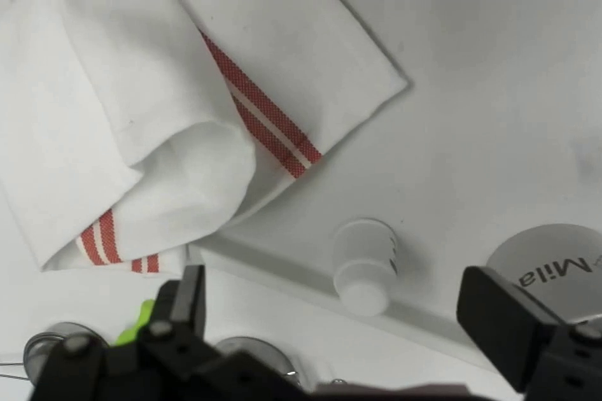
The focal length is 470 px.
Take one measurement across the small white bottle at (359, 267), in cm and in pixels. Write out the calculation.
Actual size ~ 3.8 cm
Endpoints: (333, 267), (396, 267)
Size in pixels = 396 - 333 = 63 px
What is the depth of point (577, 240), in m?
0.281
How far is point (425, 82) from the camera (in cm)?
28.8
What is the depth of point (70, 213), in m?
0.323
